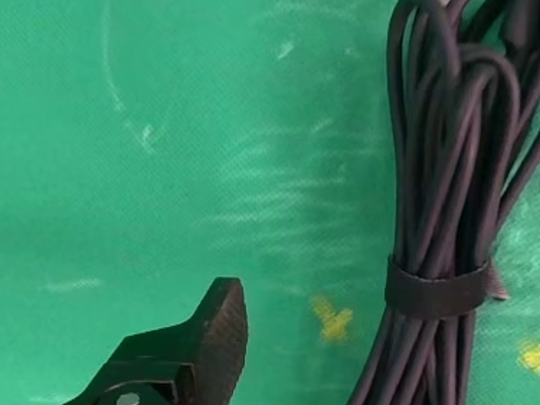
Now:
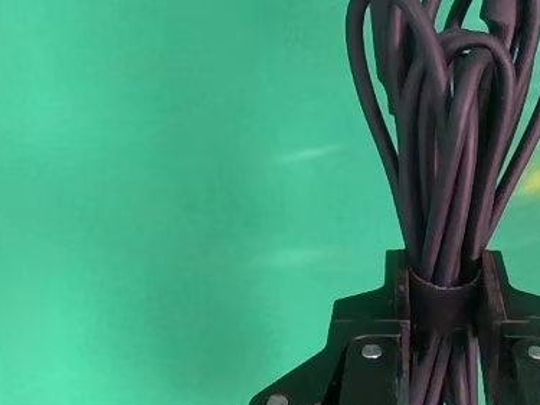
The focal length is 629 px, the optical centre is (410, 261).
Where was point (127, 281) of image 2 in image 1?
out of view
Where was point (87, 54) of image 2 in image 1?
out of view
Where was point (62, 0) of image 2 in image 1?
out of view
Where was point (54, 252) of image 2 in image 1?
out of view
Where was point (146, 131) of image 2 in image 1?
out of view
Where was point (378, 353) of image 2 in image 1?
on the gripper
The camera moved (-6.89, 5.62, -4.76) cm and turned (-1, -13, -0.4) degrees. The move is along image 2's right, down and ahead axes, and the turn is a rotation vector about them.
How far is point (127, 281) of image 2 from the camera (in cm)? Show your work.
Same point in image 1: out of view, so can't triangulate
Depth ~ 33.6 cm
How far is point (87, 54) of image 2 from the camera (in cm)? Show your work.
Same point in image 1: out of view, so can't triangulate
Depth ~ 30.3 cm
